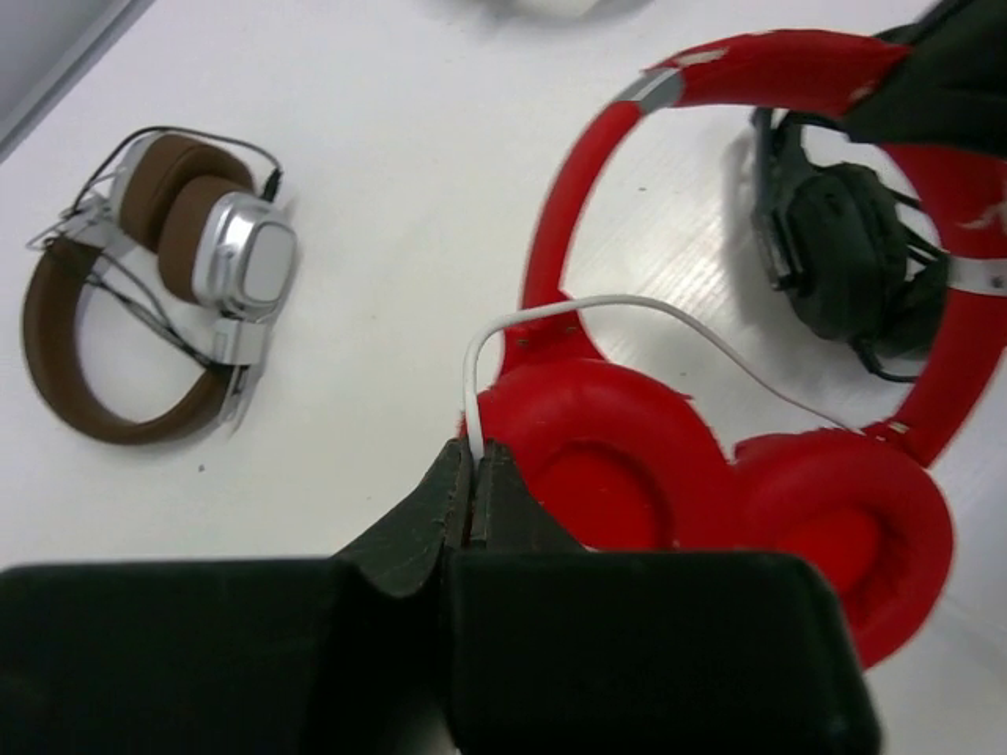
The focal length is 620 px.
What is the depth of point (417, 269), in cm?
38.3
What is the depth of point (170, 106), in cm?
41.7
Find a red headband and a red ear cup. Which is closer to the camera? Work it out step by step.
Red headband: pixel (815, 71), depth ≈ 16.5 cm
Red ear cup: pixel (837, 499), depth ≈ 19.0 cm
Depths: 16.5 < 19.0
Closer to the camera: red headband
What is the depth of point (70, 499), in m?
0.391
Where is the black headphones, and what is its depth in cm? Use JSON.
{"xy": [837, 247], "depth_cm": 29.0}
